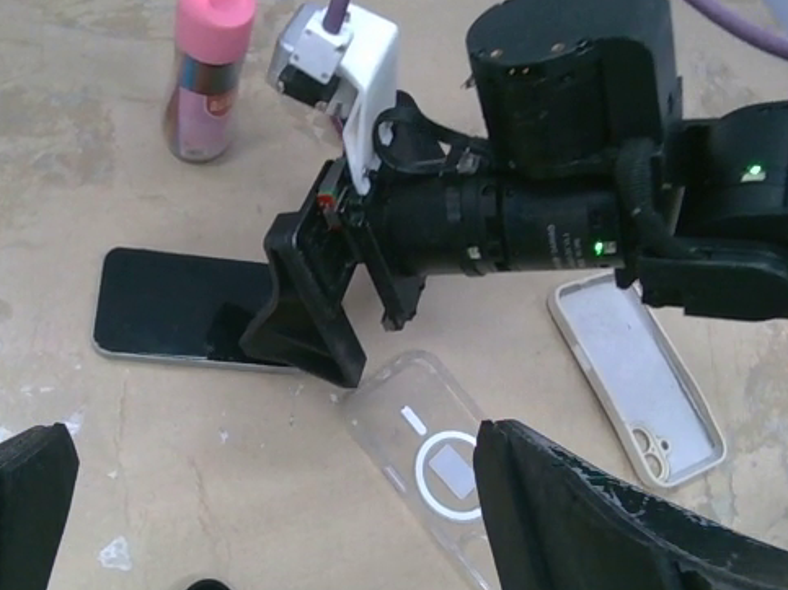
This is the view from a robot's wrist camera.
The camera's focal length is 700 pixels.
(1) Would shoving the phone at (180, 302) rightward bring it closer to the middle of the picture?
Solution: Yes.
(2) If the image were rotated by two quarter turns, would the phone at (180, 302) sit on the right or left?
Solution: Right.
